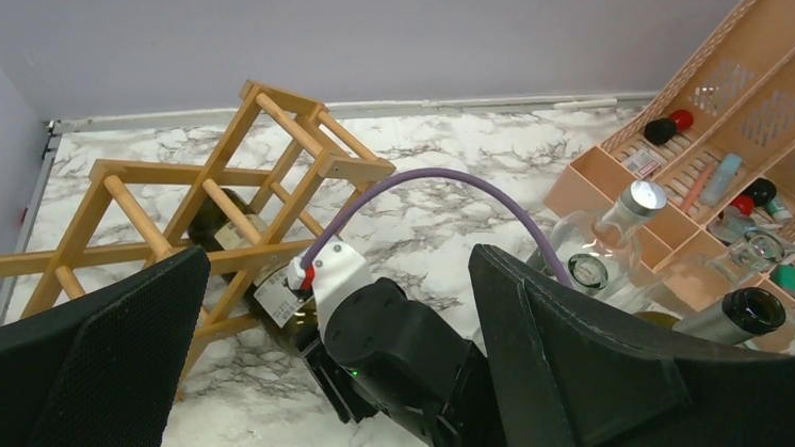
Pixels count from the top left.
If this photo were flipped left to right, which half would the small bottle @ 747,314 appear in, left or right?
left
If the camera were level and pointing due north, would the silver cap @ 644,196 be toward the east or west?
east
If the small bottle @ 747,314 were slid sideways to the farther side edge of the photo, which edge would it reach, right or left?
left
